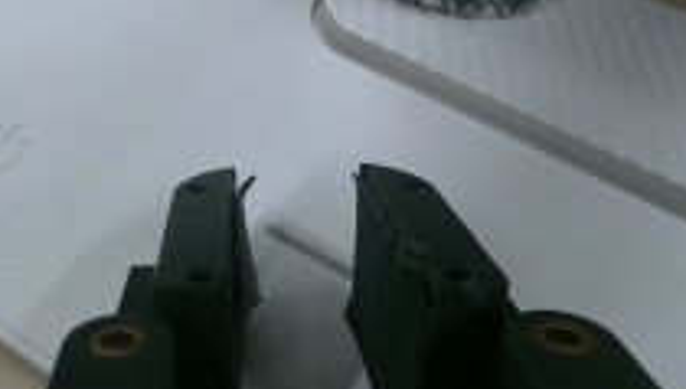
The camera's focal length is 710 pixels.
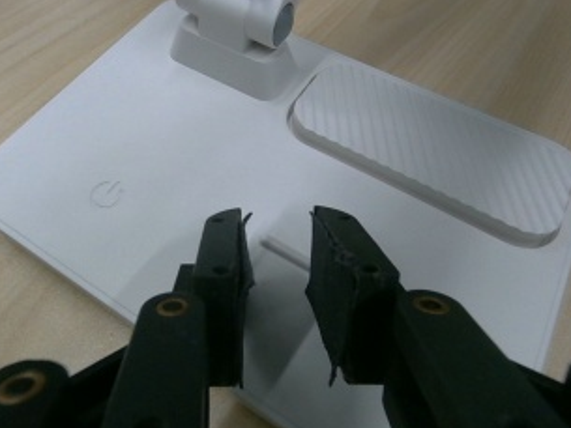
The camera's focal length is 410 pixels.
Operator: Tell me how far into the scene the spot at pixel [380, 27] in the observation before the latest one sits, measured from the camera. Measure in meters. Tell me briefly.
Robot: 0.133 m.
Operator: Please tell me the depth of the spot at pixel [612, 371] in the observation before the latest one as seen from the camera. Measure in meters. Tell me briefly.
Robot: Maybe 0.065 m.
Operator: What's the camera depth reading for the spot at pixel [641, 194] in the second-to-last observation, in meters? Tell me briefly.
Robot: Around 0.125 m.
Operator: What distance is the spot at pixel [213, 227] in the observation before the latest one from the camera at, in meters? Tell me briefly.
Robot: Maybe 0.081 m.
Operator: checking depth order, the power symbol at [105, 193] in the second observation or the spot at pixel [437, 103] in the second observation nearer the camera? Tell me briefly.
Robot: The power symbol at [105, 193] in the second observation is the nearer one.
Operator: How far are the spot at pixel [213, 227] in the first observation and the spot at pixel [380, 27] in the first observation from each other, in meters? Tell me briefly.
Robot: 0.067 m or so.
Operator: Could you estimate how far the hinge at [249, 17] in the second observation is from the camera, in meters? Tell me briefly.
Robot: Close to 0.124 m.
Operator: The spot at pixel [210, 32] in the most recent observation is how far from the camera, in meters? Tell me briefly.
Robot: Depth: 0.134 m.
